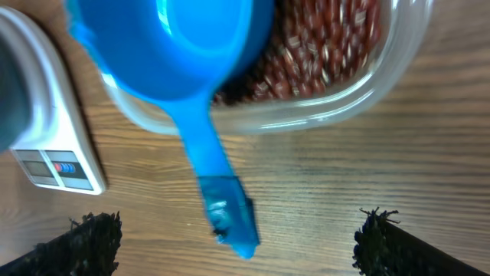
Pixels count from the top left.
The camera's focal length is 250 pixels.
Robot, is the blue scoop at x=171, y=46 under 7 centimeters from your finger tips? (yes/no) No.
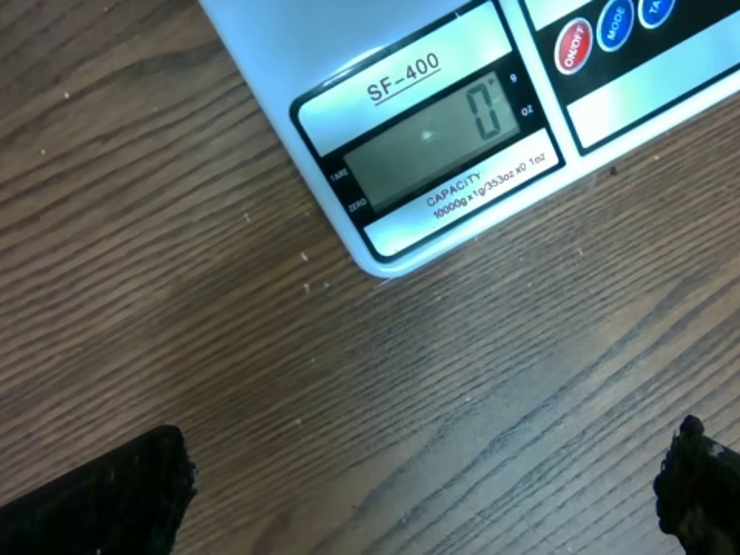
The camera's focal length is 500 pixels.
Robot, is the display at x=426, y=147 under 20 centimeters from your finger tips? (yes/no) Yes.
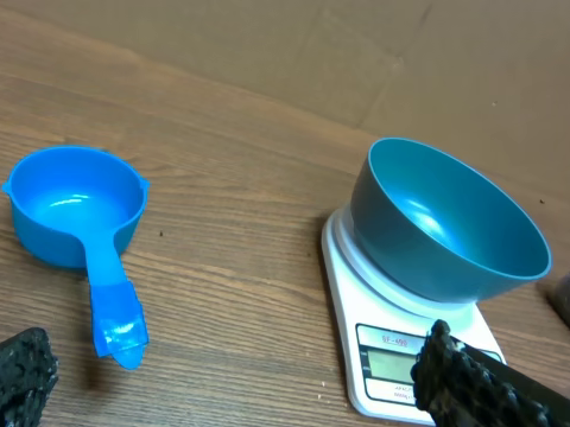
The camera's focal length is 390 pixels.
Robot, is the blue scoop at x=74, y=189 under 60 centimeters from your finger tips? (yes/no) Yes.
